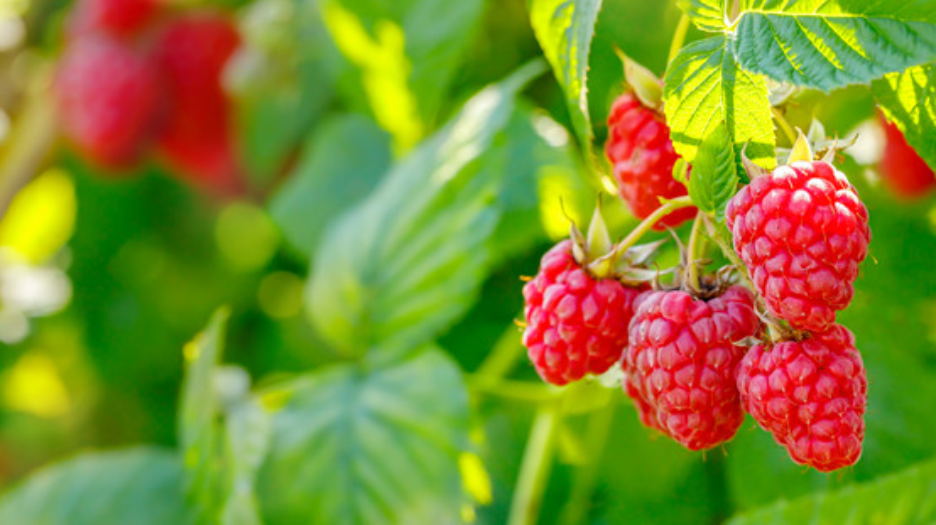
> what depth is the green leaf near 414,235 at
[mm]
The green leaf near 414,235 sits about 300mm away.
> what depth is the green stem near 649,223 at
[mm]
The green stem near 649,223 sits about 205mm away.
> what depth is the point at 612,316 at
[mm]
The point at 612,316 sits about 215mm away.
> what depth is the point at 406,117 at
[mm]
The point at 406,117 sits about 353mm away.
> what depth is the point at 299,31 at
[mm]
The point at 299,31 sits about 409mm away.
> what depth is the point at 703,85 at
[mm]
The point at 703,85 sits about 192mm away.
